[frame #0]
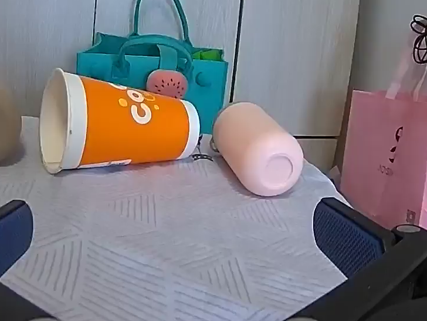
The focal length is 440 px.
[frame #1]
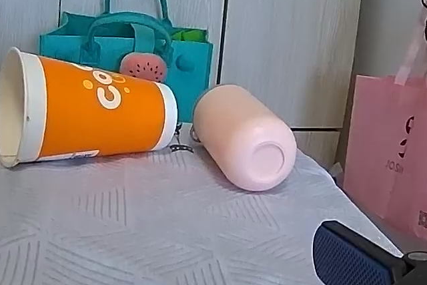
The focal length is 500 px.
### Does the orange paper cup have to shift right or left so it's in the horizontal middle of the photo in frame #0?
right

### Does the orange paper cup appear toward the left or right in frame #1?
left

